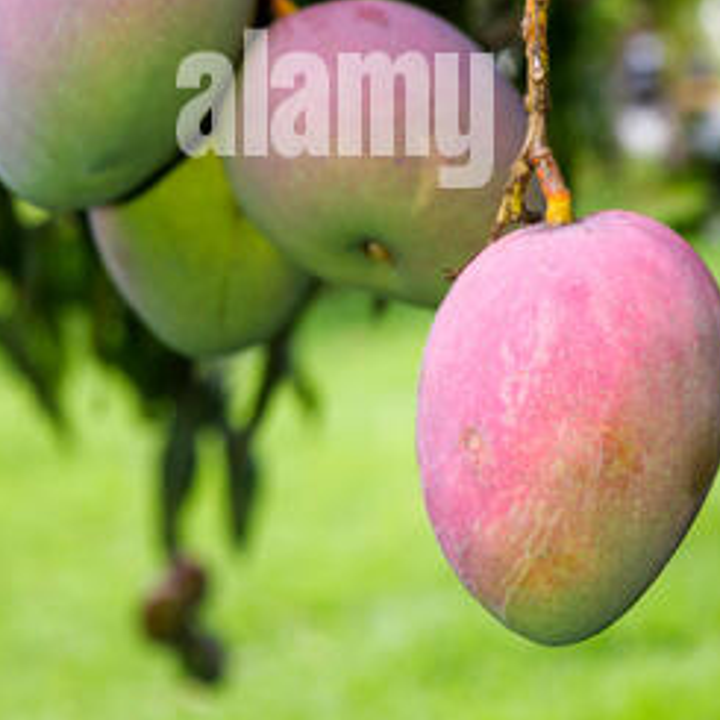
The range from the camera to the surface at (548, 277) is 68.1 cm.
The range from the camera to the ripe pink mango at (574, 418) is 67.1 cm.
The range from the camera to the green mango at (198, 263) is 90.0 cm.
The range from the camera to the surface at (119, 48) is 81.1 cm.
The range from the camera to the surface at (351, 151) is 81.5 cm.
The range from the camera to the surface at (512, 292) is 68.1 cm.
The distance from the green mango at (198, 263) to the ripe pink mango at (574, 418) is 25.4 cm.
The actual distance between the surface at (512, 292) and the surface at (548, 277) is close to 1.0 cm.
